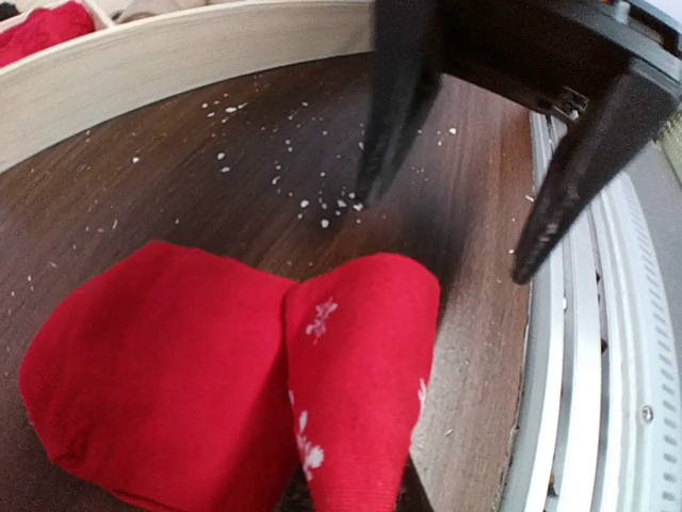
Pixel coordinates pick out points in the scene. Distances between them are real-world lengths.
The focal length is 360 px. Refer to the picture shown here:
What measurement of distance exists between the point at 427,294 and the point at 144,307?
0.283 ft

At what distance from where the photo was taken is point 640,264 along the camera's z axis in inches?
8.36

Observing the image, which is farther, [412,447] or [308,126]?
[308,126]

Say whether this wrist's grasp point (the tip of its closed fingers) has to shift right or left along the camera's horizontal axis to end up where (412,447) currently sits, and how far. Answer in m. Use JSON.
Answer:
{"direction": "right", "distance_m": 0.020}

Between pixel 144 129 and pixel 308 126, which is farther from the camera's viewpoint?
pixel 308 126

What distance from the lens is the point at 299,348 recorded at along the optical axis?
0.329 feet

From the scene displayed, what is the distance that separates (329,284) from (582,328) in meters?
0.14

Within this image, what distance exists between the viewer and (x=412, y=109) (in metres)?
0.12

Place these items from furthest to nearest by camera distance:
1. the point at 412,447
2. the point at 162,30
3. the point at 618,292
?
1. the point at 618,292
2. the point at 162,30
3. the point at 412,447

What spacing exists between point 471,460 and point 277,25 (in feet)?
0.81

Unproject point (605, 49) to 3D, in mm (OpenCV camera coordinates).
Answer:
(73, -62, 72)

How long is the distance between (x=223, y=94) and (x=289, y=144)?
0.06 m

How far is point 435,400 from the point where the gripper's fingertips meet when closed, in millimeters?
41

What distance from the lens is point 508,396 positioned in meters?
0.13

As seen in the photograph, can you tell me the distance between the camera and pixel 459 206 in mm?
183

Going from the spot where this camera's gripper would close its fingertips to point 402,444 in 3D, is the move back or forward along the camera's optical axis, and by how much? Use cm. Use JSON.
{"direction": "back", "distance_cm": 2.7}

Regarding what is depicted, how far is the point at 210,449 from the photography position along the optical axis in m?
0.08

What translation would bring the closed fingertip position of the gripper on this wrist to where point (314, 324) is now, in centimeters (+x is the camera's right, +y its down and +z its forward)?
(-1.1, -3.6, 0.6)

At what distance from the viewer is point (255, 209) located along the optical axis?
0.14 meters

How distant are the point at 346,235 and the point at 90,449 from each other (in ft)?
0.41

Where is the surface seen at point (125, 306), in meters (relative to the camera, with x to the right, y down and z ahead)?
(-0.071, 0.013, 0.097)

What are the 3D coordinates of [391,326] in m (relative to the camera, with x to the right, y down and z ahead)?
(0.010, 0.014, 0.083)

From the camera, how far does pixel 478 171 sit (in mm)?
208

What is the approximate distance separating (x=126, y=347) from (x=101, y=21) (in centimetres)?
16.6

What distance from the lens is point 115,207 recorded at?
0.13 m

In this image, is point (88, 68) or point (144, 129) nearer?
point (88, 68)

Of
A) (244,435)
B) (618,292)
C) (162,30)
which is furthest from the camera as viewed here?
(618,292)
